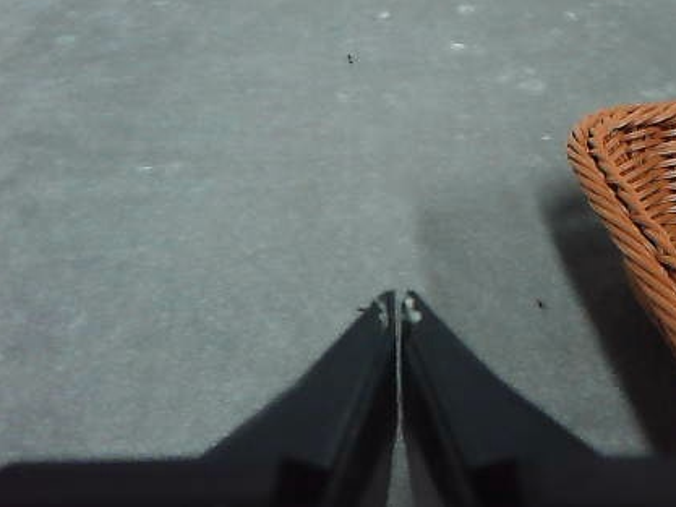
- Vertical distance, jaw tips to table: 12 cm
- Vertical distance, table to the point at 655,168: 4 cm
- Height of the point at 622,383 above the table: 0 cm
